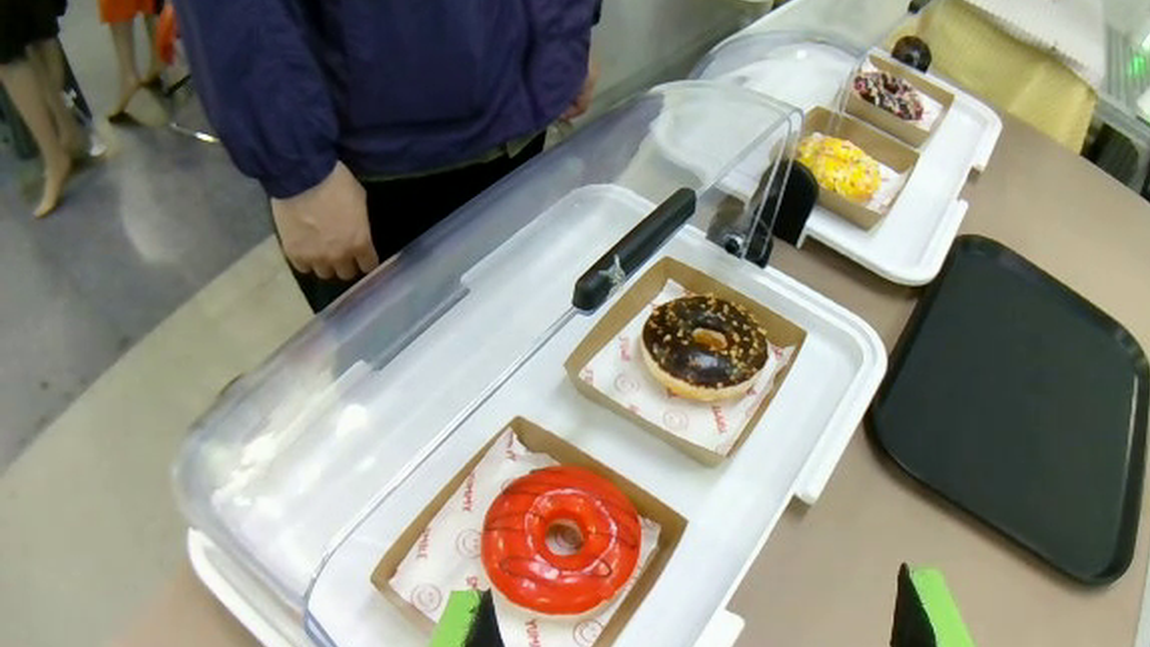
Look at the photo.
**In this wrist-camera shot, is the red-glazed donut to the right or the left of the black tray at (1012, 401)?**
Left.

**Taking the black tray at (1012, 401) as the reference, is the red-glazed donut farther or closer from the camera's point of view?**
Closer.

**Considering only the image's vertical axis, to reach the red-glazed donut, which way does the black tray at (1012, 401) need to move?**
Down.

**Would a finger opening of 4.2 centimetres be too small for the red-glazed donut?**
Yes.

